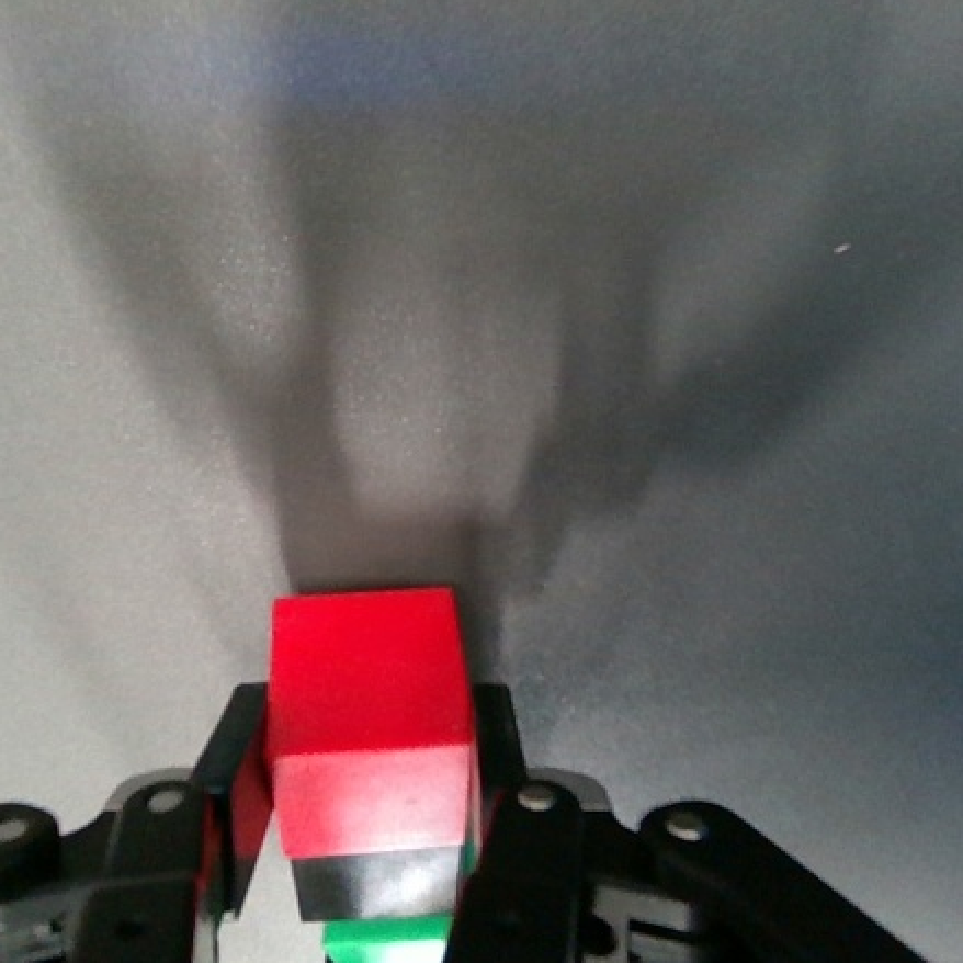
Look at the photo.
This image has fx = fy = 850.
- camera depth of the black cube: 18.1 cm
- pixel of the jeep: not in frame
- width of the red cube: 3.4 cm
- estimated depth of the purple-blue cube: not in the image
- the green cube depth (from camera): 18.8 cm
